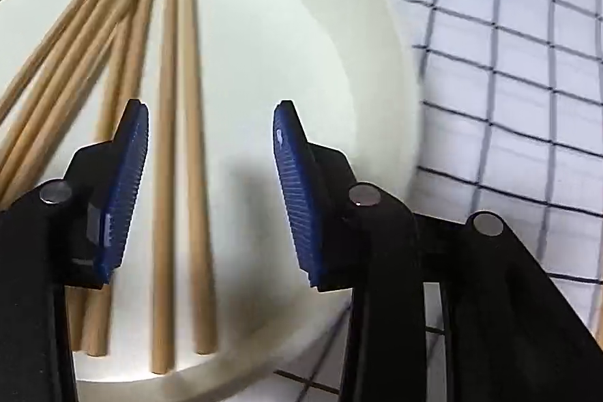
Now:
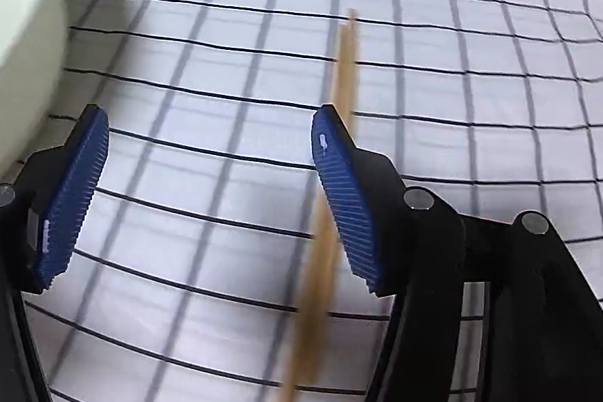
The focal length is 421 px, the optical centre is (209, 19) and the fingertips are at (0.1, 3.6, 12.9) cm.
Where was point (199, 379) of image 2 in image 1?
out of view
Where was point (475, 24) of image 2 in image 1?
out of view
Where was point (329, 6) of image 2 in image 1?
[598, 91]
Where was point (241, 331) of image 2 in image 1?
out of view
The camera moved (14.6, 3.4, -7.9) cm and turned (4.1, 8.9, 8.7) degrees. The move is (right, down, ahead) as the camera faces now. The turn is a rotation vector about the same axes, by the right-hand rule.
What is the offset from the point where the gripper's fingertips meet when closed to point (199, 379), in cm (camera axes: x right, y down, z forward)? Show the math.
In image 1: out of view, so can't triangulate
Depth by eye ≈ 13.7 cm
Right of the camera ≈ -0.5 cm
Down from the camera ≈ 16.2 cm
Offset = (right, down, depth) − fingertips = (-0.5, 16.2, 13.7) − (0.1, 3.6, 12.9) = (-0.6, 12.6, 0.8) cm
Between the fingers? no
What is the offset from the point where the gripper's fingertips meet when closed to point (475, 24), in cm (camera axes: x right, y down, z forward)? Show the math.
In image 1: out of view, so can't triangulate
Depth by eye ≈ 26.5 cm
Right of the camera ≈ 19.6 cm
Down from the camera ≈ 0.4 cm
Offset = (right, down, depth) − fingertips = (19.6, 0.4, 26.5) − (0.1, 3.6, 12.9) = (19.5, -3.2, 13.6) cm
Between the fingers? no
